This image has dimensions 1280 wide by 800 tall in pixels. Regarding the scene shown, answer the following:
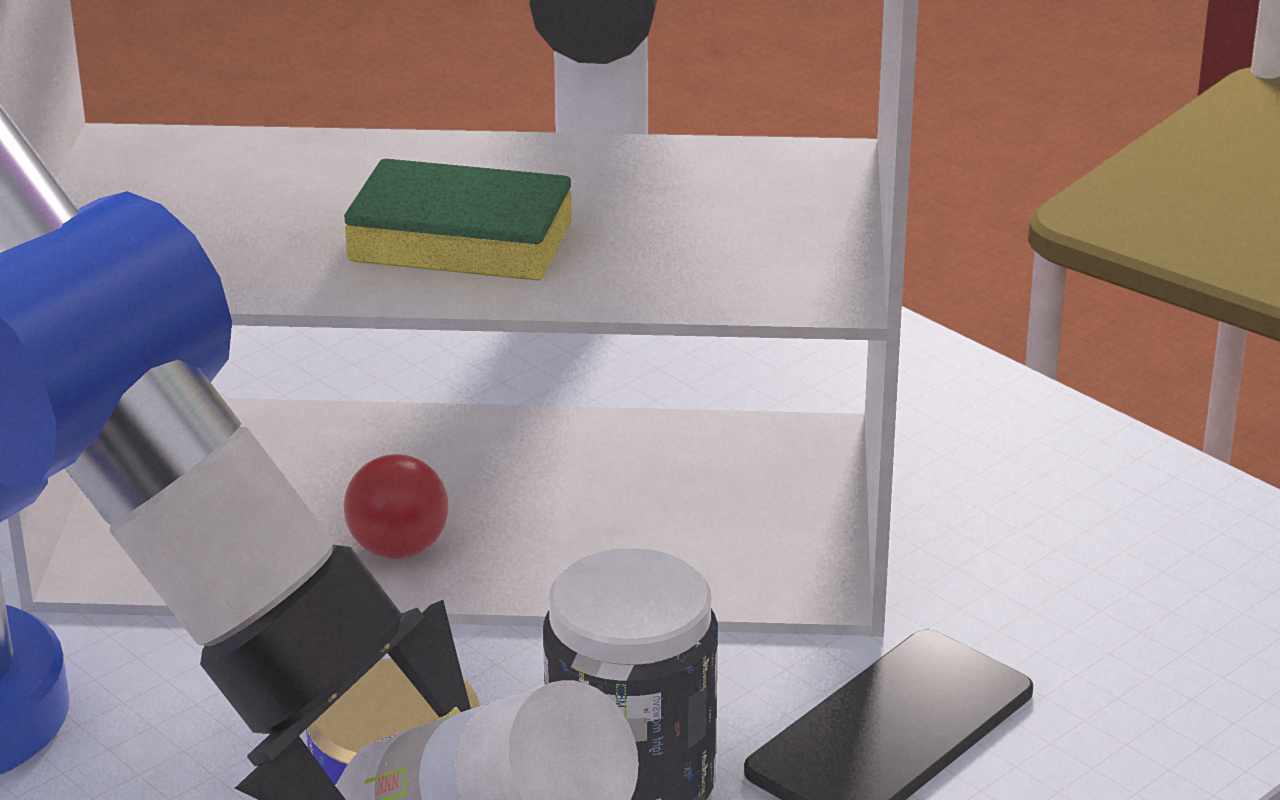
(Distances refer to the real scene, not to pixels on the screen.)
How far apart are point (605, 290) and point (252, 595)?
1.082 feet

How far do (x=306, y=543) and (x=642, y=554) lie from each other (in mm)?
229

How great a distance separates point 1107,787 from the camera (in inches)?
51.56

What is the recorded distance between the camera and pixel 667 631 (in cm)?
122.8

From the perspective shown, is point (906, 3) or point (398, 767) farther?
point (906, 3)

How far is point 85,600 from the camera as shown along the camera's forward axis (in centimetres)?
143.3

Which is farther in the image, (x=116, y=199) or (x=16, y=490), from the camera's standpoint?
(x=16, y=490)

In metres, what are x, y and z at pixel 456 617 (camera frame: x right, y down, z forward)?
(-0.097, 0.115, 1.423)

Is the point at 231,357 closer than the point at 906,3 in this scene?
No

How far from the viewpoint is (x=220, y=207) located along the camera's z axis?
142.8 centimetres

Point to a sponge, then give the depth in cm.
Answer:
(459,219), 135.7 cm

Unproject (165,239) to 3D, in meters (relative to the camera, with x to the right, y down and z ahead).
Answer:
(-0.192, -0.065, 1.090)

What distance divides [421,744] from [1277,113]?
1.556 metres

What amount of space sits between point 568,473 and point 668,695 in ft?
1.038

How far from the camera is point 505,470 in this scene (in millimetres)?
1539

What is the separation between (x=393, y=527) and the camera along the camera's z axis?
143.1 cm

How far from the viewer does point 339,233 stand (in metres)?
1.403

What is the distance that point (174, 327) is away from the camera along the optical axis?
42.65 inches

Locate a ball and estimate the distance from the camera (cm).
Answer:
[396,506], 142.9 cm
